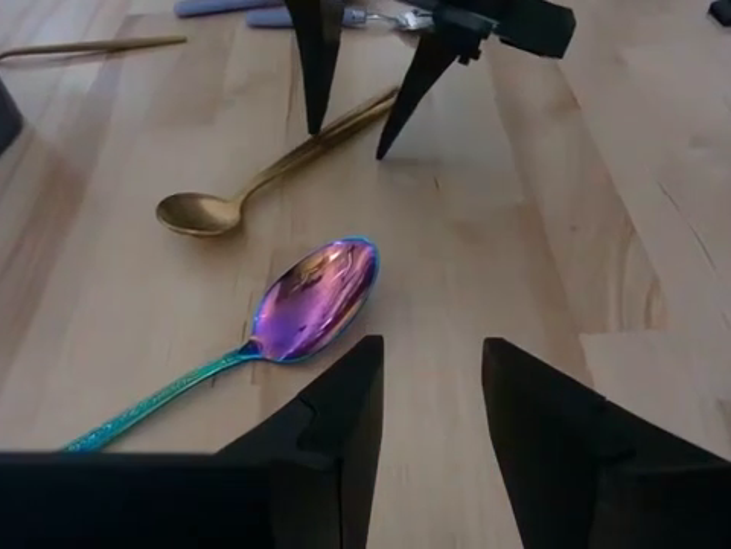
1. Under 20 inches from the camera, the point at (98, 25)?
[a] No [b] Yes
b
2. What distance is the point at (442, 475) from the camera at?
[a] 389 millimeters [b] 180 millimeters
b
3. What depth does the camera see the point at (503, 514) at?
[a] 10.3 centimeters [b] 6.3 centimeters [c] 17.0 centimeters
c
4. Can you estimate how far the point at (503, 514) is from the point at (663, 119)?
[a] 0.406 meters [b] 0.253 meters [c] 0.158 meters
b
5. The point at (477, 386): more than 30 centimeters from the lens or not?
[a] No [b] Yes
a
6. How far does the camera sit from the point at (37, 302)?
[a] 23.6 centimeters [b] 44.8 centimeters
a
